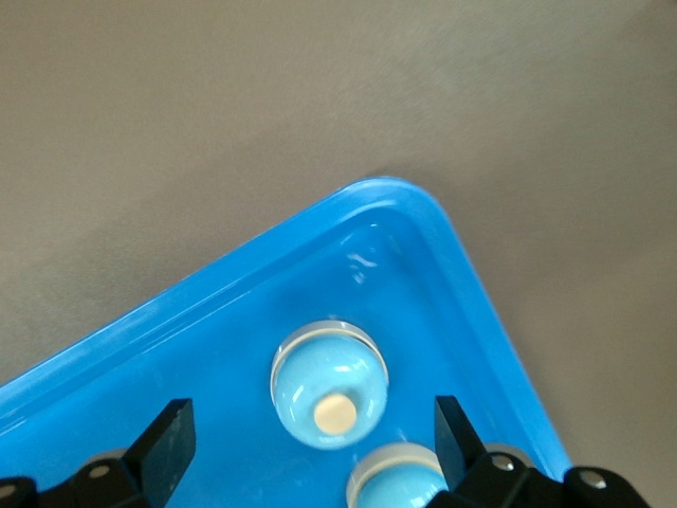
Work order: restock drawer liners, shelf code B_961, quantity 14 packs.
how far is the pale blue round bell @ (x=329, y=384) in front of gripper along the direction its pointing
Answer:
about 2.8 centimetres
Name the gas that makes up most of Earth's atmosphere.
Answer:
Nitrogen
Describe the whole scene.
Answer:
A bright blue tray with rounded corners sits on a plain beige-brown surface. Inside it are shiny, pale blue round objects with pale rims, one of them cut off by the bottom of the photo. Two black gripper fingers with visible screws reach in from the lower edge.
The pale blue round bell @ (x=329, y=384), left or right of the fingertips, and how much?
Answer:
0.6 centimetres to the right
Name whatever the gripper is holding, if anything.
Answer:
Nothing; the fingers look empty
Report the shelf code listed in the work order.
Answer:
The shelf code is B_961.
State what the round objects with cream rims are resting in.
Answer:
The round objects are resting in a blue tray.
